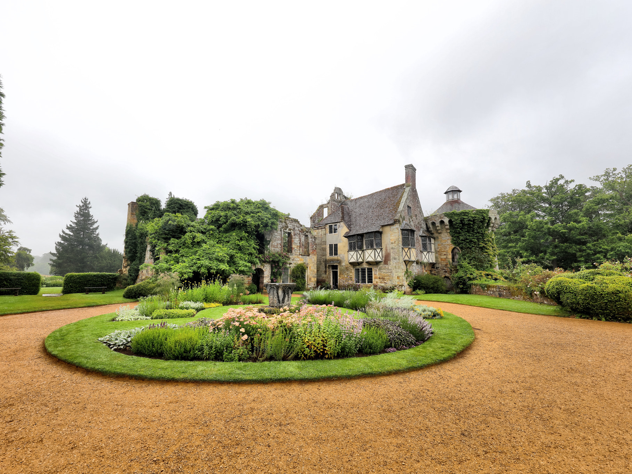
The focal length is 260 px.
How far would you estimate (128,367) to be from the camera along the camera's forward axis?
5.09 meters

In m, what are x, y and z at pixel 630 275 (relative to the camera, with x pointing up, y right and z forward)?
(-1.60, 12.88, 10.64)

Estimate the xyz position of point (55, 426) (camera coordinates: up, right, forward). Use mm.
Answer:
(-2481, -3395, 3323)

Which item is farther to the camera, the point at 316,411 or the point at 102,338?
the point at 102,338

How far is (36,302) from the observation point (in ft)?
44.8

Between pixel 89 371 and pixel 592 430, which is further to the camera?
pixel 89 371

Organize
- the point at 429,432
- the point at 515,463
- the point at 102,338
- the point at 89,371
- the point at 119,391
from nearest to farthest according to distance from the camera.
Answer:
the point at 515,463, the point at 429,432, the point at 119,391, the point at 89,371, the point at 102,338

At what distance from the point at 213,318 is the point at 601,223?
33.7 m

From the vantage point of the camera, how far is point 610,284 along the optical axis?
966 cm

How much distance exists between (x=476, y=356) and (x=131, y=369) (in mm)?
7628

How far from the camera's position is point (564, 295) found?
417 inches

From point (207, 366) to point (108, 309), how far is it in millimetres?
11403

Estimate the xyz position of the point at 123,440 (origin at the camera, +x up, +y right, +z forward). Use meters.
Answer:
(-2.46, -2.33, 3.09)

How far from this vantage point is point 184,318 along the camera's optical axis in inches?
368

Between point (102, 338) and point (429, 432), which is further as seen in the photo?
point (102, 338)

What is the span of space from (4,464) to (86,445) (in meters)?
0.64

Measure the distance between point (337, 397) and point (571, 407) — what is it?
11.7 ft

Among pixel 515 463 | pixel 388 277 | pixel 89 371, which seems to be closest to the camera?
pixel 515 463

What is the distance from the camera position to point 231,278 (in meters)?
16.6

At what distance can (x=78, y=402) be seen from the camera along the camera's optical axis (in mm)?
3964

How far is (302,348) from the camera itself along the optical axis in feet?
19.6

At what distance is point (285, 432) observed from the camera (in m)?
3.30

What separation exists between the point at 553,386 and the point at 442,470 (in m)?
3.58
